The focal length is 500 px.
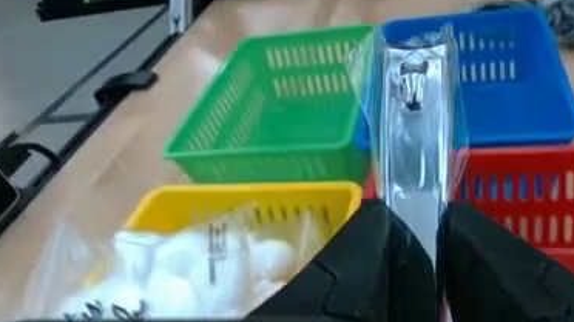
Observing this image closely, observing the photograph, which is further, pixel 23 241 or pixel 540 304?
pixel 23 241

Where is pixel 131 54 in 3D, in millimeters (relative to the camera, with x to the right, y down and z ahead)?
(-171, -120, 588)

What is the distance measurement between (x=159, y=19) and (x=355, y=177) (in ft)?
1.52

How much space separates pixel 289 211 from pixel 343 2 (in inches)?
14.90

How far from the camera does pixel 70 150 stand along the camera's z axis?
44.4 cm

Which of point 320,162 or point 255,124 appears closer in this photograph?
point 320,162

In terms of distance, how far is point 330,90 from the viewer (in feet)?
1.29

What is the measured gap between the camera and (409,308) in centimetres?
9.4

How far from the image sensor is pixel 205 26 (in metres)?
0.59

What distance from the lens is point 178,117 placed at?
43.9cm

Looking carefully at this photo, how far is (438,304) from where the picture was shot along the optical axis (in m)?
0.10

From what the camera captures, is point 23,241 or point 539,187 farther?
point 23,241

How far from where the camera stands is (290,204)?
0.24 m

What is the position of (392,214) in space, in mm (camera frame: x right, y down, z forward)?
(21, 11, 98)

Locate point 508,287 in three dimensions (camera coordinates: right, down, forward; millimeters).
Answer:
(30, 17, 65)

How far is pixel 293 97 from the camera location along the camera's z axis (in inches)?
15.91

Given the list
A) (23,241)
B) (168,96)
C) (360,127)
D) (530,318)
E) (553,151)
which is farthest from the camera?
(168,96)

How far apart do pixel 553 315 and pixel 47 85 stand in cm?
258.9

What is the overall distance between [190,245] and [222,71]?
0.623ft

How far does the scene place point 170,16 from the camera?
60.6 cm

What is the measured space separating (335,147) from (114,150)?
232mm

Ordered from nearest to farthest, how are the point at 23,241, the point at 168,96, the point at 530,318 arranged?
1. the point at 530,318
2. the point at 23,241
3. the point at 168,96

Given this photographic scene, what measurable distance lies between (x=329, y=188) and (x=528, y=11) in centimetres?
20.0
